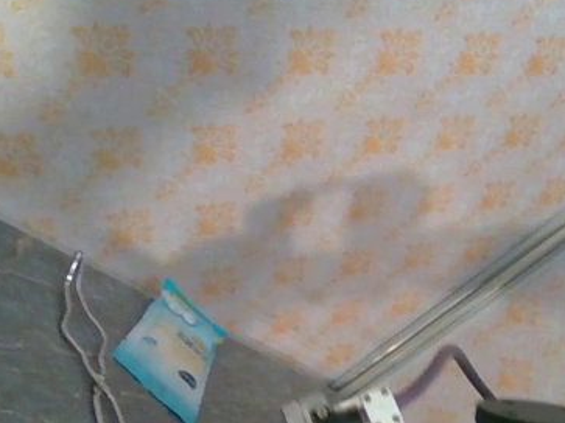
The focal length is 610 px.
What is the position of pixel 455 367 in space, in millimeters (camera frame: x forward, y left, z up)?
(888, -249, -228)

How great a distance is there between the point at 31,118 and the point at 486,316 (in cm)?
67.7

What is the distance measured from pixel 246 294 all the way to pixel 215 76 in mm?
296

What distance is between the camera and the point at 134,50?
0.518 m

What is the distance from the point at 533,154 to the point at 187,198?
441mm

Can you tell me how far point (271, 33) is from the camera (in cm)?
55.8

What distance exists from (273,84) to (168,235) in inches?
7.57

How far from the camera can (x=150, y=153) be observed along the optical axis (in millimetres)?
583

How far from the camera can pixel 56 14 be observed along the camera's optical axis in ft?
1.564

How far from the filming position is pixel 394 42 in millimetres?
612

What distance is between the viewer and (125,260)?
639mm

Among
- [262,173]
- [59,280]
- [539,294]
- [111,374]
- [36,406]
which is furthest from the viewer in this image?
[539,294]

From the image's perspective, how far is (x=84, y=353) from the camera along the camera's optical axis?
1.531 feet

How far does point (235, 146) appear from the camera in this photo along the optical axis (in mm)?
616

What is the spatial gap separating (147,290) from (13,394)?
0.872 feet

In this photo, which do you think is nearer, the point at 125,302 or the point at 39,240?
the point at 39,240

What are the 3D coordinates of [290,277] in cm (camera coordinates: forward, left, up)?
(76.8, -0.9, -8.4)

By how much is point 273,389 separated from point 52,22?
465 mm

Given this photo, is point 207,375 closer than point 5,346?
No

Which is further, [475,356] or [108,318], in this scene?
[475,356]

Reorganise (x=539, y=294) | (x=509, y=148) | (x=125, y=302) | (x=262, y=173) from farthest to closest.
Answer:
(x=539, y=294), (x=509, y=148), (x=262, y=173), (x=125, y=302)

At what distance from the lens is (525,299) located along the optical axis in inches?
34.69

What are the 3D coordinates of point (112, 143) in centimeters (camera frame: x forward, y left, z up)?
(56.0, 15.6, 6.1)
